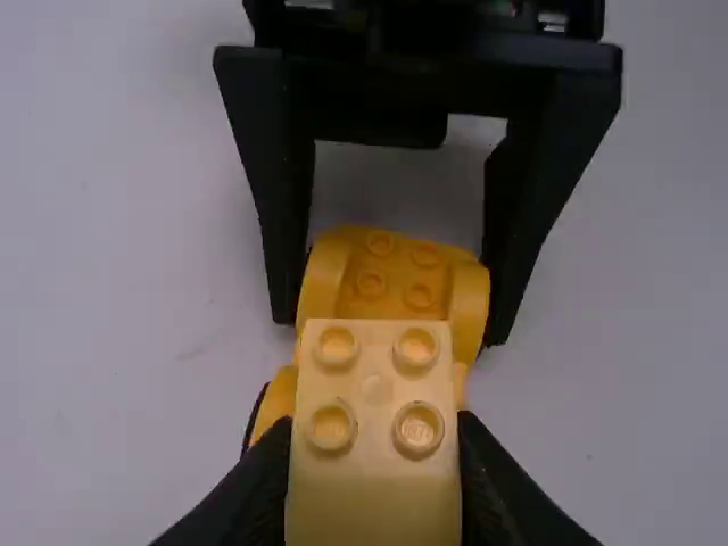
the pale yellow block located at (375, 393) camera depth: 9 centimetres
